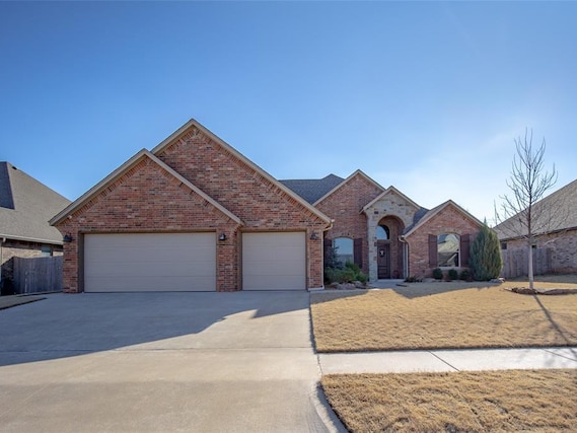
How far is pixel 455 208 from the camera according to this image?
19234 millimetres

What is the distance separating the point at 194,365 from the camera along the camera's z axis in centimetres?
531

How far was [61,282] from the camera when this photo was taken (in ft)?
57.7

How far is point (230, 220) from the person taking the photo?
1335 cm

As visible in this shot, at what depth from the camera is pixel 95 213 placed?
1352 centimetres

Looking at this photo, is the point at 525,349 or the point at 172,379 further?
the point at 525,349

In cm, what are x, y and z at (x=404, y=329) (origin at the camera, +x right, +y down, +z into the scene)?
(227, 222, 705)

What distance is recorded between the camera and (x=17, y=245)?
1791 centimetres

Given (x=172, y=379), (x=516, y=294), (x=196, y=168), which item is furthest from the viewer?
(x=196, y=168)

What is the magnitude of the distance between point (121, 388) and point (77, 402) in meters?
0.50

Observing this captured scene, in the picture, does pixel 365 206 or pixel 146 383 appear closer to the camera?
pixel 146 383

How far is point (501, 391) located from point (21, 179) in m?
26.9

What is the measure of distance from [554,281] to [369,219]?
29.2ft

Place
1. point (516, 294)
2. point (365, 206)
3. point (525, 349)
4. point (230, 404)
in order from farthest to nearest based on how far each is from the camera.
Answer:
1. point (365, 206)
2. point (516, 294)
3. point (525, 349)
4. point (230, 404)

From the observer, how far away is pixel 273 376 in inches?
190

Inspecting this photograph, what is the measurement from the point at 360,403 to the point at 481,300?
27.7 ft

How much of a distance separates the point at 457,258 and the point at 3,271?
2303 cm

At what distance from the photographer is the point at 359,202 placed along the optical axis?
20965mm

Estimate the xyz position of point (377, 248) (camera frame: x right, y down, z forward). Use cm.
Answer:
(519, 189, 2080)

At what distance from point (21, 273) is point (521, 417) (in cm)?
2045

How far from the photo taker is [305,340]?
6616 millimetres

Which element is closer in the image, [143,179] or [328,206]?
[143,179]

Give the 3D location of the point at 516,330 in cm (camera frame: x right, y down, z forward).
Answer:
(437, 218, 693)
